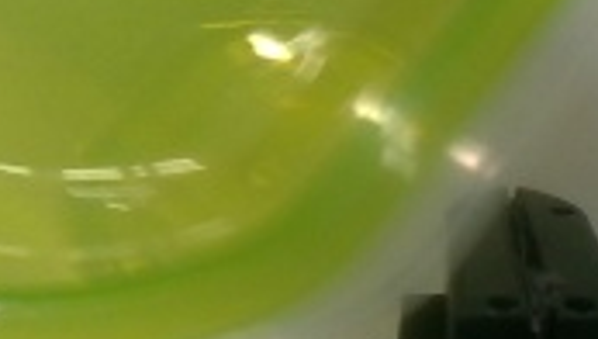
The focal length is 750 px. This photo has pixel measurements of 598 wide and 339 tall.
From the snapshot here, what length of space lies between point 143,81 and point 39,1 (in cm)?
4.0

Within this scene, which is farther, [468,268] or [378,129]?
[378,129]

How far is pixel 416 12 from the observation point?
0.487 ft

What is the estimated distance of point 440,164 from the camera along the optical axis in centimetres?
12.3

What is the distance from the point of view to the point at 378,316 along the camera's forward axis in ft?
0.352

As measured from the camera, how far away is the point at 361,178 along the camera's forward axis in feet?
0.405

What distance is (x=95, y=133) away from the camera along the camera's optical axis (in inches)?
6.01

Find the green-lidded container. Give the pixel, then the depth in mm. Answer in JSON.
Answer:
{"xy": [119, 67], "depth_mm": 164}

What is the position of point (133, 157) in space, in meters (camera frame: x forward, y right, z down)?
(0.145, -0.029, -0.002)

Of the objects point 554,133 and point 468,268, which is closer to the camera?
point 468,268

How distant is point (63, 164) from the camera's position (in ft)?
0.489

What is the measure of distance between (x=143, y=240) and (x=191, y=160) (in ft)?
0.059

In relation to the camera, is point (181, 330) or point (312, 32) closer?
point (181, 330)

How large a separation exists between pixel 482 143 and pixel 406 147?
0.50 inches

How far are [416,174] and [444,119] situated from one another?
0.041 ft

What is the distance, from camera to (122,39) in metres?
0.170

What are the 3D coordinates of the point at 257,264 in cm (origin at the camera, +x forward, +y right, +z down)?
(11.8, -0.6, 1.5)

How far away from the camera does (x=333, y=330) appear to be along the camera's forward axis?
0.107 m
